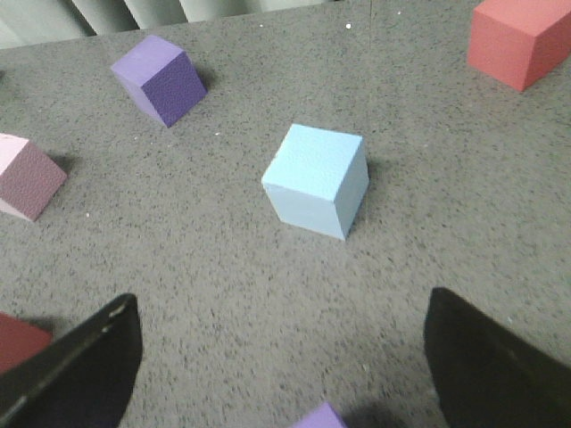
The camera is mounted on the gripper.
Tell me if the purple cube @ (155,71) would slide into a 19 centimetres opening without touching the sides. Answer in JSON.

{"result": true}

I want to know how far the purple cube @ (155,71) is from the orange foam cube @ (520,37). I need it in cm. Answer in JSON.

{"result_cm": 32.5}

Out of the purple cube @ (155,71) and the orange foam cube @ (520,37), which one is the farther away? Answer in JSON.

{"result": "purple cube"}

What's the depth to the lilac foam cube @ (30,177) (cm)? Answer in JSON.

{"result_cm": 43.2}

